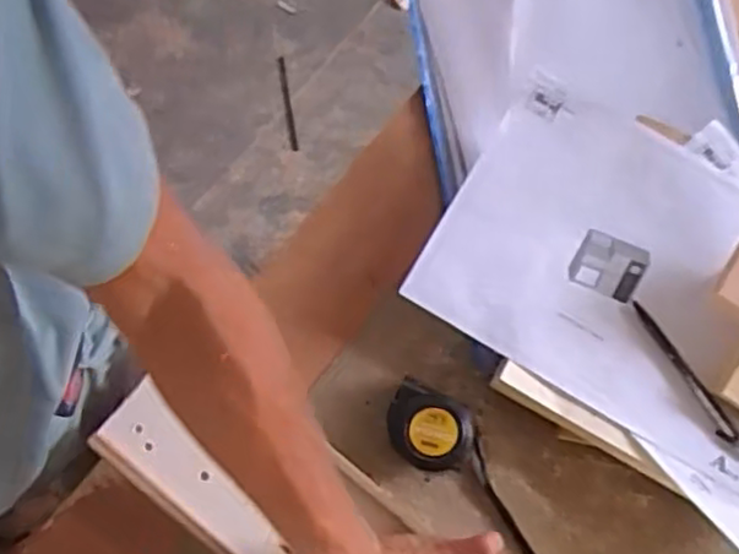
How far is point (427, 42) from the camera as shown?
27.12 inches

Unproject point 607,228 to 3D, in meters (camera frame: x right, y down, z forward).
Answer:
(0.182, -0.037, 0.637)

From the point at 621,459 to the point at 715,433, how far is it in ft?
0.23

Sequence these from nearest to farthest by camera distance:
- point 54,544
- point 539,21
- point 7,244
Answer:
point 7,244, point 54,544, point 539,21

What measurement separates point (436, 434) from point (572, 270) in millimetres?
165

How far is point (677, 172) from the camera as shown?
2.108 feet

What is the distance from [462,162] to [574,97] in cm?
9.9

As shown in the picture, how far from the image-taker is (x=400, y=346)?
64.5cm

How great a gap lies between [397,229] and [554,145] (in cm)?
13.9

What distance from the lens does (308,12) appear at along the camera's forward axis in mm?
1618

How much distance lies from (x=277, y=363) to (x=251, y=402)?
0.03 m

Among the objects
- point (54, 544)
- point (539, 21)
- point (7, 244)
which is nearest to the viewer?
point (7, 244)

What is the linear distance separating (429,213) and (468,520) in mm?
244

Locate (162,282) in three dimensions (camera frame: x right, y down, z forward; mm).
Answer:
(-101, 3, 391)

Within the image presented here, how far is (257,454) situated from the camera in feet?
1.54

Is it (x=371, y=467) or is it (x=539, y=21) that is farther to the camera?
(x=539, y=21)

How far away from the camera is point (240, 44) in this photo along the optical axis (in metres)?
1.57

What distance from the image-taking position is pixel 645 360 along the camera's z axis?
62.3 cm

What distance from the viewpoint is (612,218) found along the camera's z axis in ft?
2.09

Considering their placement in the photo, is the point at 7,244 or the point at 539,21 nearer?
the point at 7,244

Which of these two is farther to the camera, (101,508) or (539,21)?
(539,21)

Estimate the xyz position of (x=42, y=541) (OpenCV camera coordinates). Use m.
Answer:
(-0.245, 0.198, 0.597)

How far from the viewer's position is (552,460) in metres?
0.64
